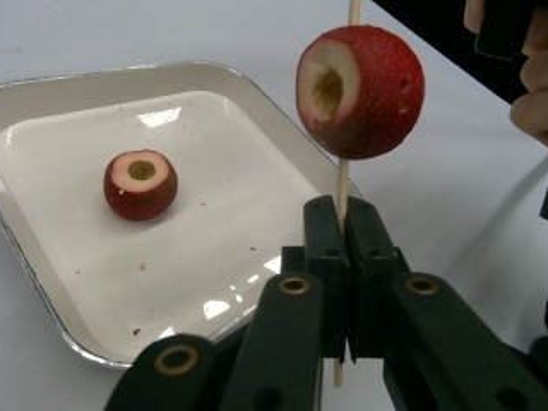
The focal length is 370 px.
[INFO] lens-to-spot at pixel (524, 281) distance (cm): 23
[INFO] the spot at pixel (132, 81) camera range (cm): 21
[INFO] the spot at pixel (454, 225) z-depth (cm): 24
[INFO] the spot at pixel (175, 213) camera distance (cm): 18
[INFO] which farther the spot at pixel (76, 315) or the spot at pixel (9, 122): spot at pixel (9, 122)
